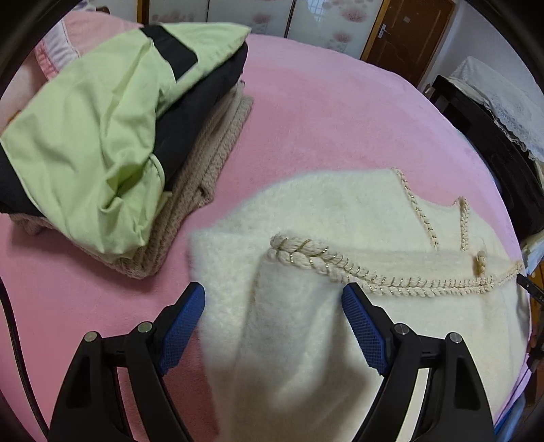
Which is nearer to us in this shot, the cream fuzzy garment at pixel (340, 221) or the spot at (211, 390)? Going with the spot at (211, 390).
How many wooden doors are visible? There is one wooden door visible.
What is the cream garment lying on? A pink sheet
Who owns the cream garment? Can't tell from the photo
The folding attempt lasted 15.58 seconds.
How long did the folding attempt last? It lasted 15.58 seconds.
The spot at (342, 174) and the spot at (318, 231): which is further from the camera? The spot at (342, 174) lies farther out.
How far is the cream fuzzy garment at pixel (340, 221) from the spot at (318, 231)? Roughly 2.6 centimetres.
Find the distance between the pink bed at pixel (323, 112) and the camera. The pink bed at pixel (323, 112) sits about 31.6 centimetres away.
